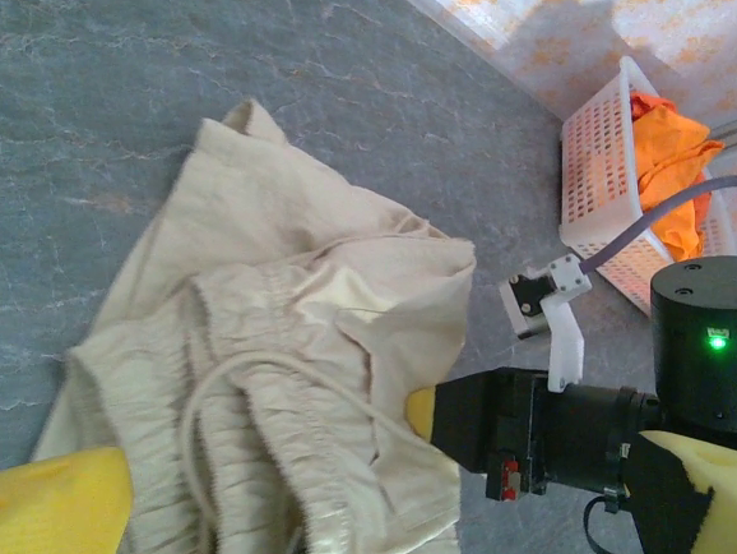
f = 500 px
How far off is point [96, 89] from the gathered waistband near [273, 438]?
Close to 21.1 centimetres.

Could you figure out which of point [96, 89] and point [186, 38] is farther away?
Farther: point [186, 38]

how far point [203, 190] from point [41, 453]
I'd say 15.4 centimetres.

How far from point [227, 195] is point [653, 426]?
About 25.6 centimetres, straight-line.

